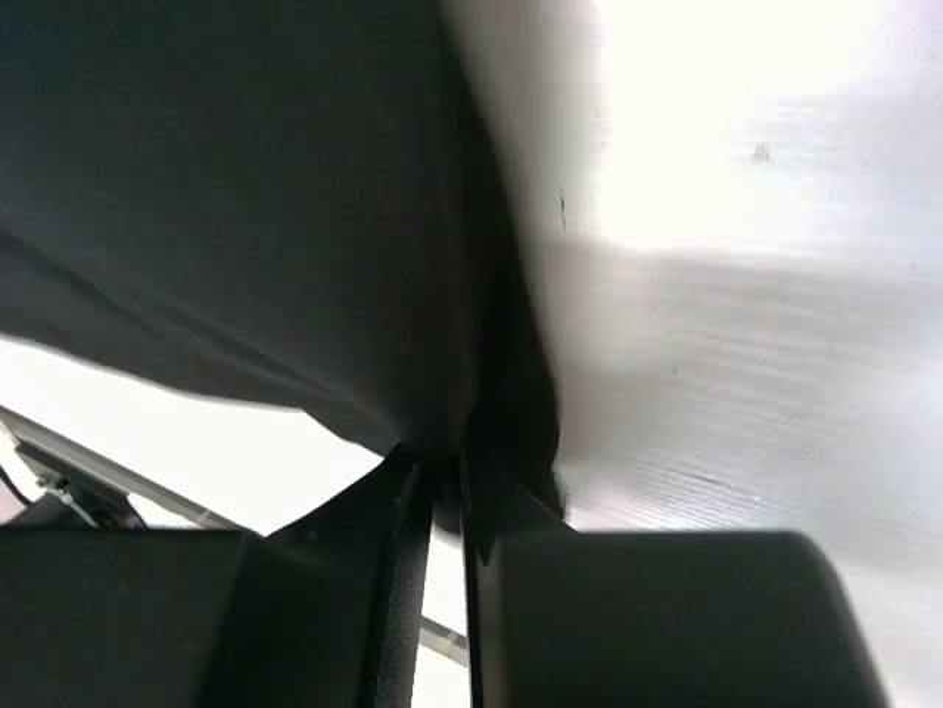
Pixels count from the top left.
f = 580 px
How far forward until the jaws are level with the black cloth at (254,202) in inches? About 1.7 inches
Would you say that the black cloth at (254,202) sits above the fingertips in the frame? Yes
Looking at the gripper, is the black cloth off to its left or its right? Left
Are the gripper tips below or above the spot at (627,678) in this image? Above
